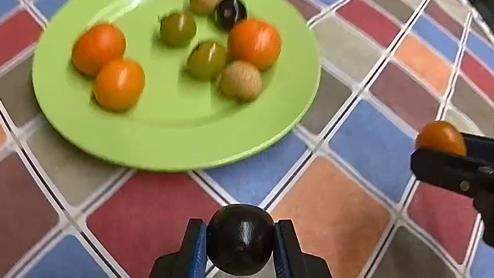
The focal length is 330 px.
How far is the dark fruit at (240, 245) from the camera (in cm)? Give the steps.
Real span ≈ 2.6 cm
Endpoints: (240, 204), (240, 275)
Span in pixels = 275 − 204 = 71 px
Depth = focal length × real span ÷ span in pixels = 330 × 2.6 ÷ 71 = 12.1 cm
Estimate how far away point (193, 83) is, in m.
0.23
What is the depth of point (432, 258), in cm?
19.3
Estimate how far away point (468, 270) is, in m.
0.19
